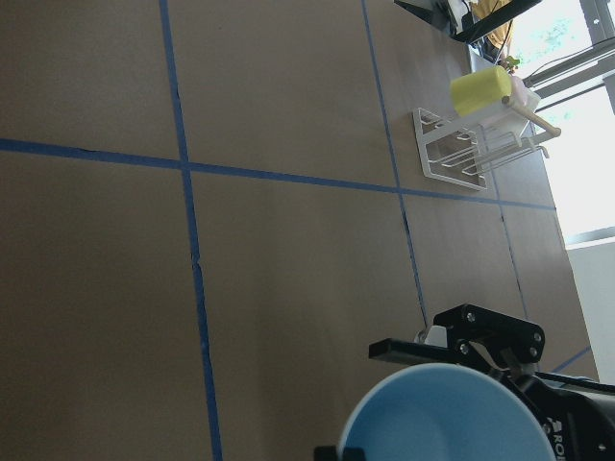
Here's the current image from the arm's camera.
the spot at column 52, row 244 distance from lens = 36.4 cm.
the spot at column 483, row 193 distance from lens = 97.7 cm.
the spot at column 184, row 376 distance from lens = 41.7 cm.
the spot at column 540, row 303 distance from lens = 105.8 cm.
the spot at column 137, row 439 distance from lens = 37.6 cm.
